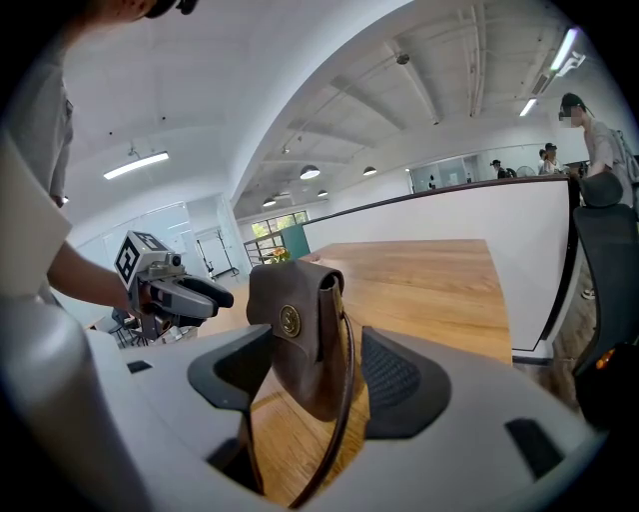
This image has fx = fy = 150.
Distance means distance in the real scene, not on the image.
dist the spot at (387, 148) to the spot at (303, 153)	338 cm.
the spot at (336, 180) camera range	683 cm.
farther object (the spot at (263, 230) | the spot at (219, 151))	The spot at (263, 230).
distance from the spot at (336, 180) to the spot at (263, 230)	417 cm.
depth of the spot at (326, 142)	437 cm.
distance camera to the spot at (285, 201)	597 cm.
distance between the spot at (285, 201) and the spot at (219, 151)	324 cm.
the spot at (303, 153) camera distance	473 cm.
